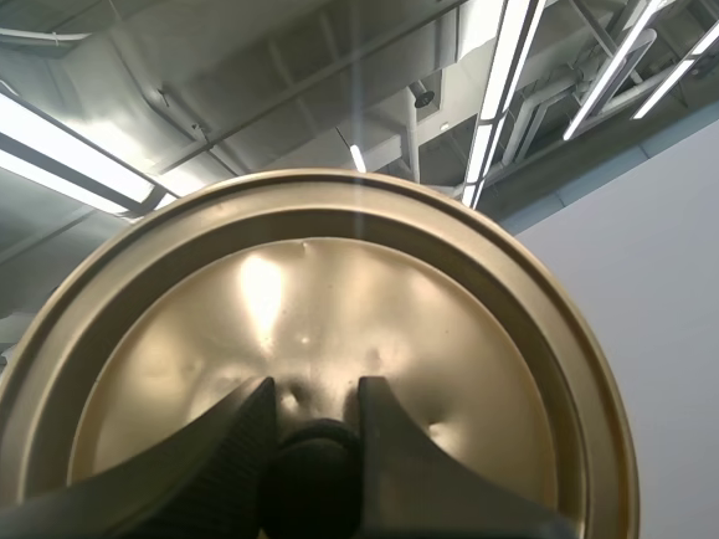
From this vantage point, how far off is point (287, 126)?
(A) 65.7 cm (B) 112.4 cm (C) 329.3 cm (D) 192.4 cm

(D)

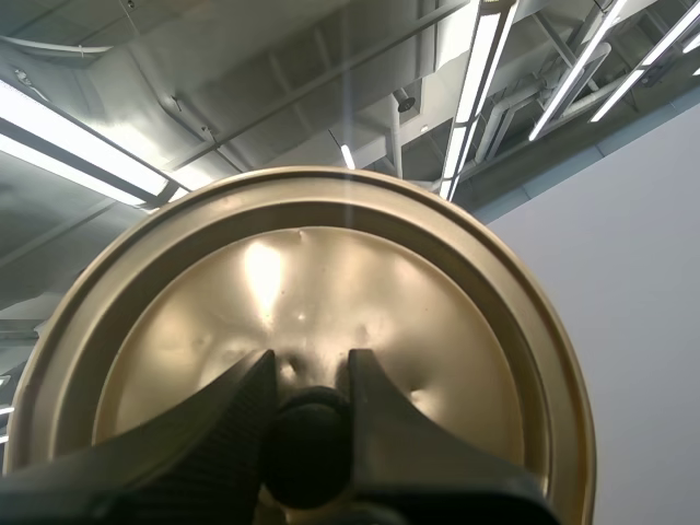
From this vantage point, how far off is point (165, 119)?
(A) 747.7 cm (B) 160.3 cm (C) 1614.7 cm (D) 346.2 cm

(B)

